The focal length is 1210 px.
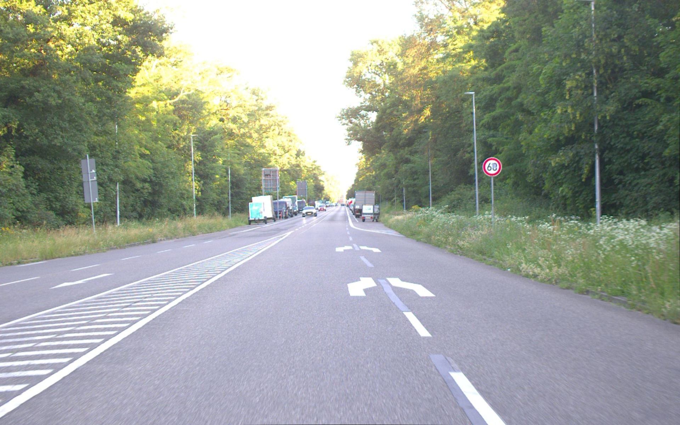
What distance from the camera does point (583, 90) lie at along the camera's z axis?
41.9 meters

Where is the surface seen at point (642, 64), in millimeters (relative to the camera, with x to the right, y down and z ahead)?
(10370, -4842, 41230)

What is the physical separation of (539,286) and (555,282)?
0.40 meters

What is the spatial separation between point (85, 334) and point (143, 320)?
1743 millimetres

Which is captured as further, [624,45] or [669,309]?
[624,45]

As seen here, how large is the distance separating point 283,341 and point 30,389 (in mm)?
4324

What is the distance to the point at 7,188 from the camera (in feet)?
182

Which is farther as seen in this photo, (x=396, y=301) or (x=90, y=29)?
(x=90, y=29)

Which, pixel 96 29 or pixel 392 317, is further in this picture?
pixel 96 29

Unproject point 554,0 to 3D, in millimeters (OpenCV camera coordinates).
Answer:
(8627, -8192, 48287)

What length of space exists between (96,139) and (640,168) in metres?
29.1

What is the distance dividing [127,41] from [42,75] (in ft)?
15.5

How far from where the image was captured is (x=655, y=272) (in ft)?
62.9

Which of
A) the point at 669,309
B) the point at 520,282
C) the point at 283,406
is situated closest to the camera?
the point at 283,406

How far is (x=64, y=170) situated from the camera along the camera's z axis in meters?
63.0

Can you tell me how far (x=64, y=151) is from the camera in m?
65.5

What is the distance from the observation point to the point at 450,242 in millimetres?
44616

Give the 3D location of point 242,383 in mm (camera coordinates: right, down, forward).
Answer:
(-846, 1548, 10821)

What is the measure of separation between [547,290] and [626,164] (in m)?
20.3

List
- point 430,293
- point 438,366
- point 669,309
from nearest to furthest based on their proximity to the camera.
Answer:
point 438,366 < point 669,309 < point 430,293

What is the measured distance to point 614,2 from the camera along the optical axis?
43775mm

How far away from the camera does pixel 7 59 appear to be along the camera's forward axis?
2687 inches

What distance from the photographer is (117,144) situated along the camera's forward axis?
75.4 metres
